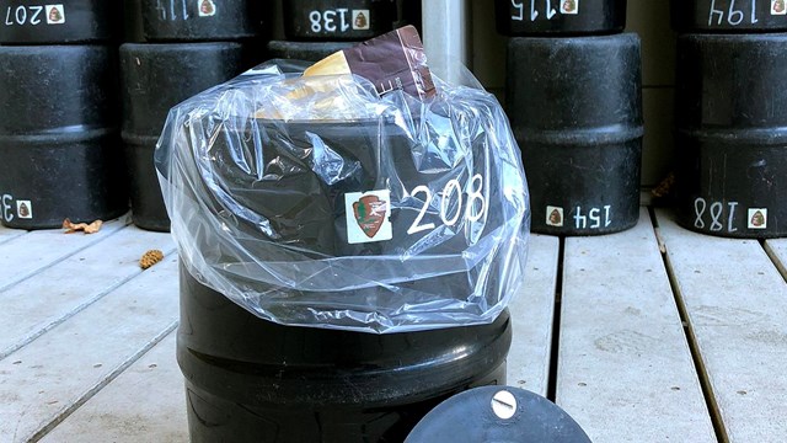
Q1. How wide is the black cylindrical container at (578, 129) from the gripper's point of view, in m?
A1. 0.188 m

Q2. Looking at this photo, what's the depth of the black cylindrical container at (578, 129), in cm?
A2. 215.0 cm

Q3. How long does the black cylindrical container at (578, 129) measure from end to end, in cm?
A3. 29.1 cm

